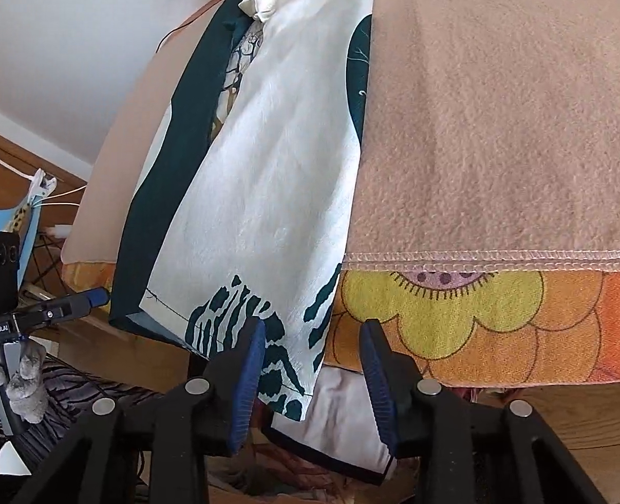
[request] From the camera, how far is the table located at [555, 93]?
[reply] 11.0 cm
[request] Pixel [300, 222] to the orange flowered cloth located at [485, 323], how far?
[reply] 9.8 cm
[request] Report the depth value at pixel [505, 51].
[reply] 13.0 cm
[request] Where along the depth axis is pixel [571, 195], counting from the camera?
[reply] 9.9 cm
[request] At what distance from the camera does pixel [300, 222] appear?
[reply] 15.7 cm
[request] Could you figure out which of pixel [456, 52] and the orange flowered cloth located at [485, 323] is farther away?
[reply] pixel [456, 52]
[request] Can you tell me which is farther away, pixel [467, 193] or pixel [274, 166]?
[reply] pixel [274, 166]
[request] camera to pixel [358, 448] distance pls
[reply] 41.9 cm
